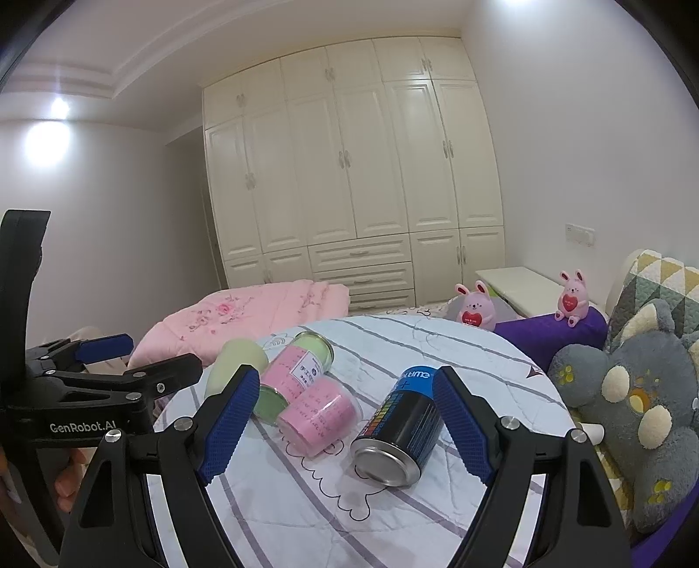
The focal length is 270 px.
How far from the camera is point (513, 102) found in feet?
3.728

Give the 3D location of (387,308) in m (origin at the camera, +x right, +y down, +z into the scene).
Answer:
(0.347, 0.072, 2.173)

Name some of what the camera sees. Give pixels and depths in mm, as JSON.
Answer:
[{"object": "pink cup", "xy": [318, 414], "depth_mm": 238}, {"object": "can", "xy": [397, 430], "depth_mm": 190}]

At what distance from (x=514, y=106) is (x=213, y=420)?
2031 millimetres

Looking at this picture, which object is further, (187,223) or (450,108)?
(187,223)

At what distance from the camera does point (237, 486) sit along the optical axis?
202 millimetres

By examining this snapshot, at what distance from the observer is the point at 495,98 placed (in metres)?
1.332

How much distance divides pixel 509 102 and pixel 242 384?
2.070m

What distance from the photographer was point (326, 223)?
6.651ft

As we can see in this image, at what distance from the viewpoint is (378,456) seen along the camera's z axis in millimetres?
182

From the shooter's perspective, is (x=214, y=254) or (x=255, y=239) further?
(x=214, y=254)

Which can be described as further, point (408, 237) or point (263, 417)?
point (408, 237)

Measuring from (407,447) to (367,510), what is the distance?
0.069 metres

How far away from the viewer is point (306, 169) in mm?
1904

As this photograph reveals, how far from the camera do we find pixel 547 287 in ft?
3.822

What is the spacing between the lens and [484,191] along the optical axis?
177.3 centimetres

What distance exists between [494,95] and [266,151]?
1.847 m

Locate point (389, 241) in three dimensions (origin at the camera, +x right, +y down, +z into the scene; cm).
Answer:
(34.4, -44.3, 201.3)
